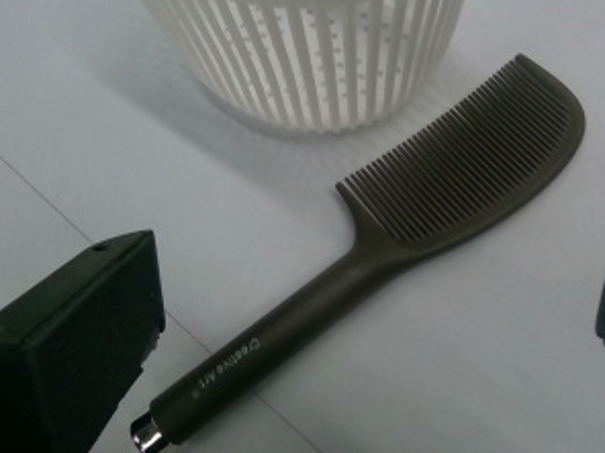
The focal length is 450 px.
Please tell me the depth of point 291,356 as seen from the camera. Answer in a sentence.

The camera is 16.4 cm from point 291,356.

What is the distance between the camera and the dark comb at pixel 415,233? Answer in a sentence.

The dark comb at pixel 415,233 sits about 16.9 cm away.

Does the gap between the lens and point 554,7 exceed 8 cm?

Yes.

The white slatted basket at pixel 313,41 or point 92,56: which one is nearer the camera? Tell me briefly.

The white slatted basket at pixel 313,41, I think.

depth of point 176,158
Answer in a sentence.

The depth is 20.4 cm.

Find the distance between point 105,437 and the camera. Tell me briefly.

Looks like 17.6 cm.

